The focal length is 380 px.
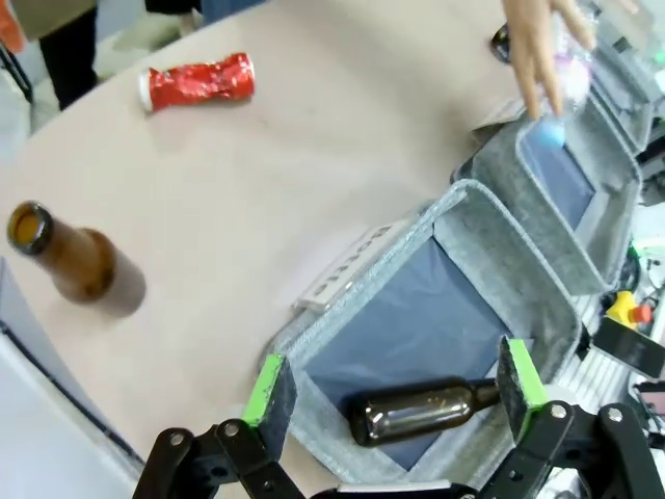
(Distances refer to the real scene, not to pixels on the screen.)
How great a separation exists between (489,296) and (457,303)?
46 mm

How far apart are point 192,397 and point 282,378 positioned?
0.24 m

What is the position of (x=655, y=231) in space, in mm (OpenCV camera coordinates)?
(756, -56, 651)

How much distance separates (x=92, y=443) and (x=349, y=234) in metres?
1.10

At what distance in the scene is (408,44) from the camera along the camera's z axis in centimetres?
49.1

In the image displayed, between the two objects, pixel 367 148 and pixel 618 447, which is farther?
pixel 367 148

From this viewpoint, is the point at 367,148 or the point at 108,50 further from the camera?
the point at 108,50

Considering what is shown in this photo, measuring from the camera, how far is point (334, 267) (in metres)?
0.36

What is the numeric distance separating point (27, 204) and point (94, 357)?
214 mm

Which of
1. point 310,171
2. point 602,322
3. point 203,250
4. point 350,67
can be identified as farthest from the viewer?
point 602,322

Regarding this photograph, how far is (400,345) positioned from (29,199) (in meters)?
0.43

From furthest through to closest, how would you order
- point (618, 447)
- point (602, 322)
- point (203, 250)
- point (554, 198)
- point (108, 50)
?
point (108, 50)
point (602, 322)
point (554, 198)
point (203, 250)
point (618, 447)

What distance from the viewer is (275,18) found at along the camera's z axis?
44.3 centimetres

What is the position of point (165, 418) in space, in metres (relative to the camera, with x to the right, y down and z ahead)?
(-0.156, 0.152, 0.306)

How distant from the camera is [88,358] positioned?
0.979 feet

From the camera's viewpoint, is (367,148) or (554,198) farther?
(554,198)

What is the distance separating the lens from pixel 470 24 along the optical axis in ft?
1.81

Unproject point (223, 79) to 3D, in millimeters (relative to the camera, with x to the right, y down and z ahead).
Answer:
(-114, -184, 356)

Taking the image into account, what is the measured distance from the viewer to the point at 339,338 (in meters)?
0.36

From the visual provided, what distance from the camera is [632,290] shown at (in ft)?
2.20

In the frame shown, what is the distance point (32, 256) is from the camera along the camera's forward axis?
146 mm

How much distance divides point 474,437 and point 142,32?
1.88 meters

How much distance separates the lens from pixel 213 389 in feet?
1.06
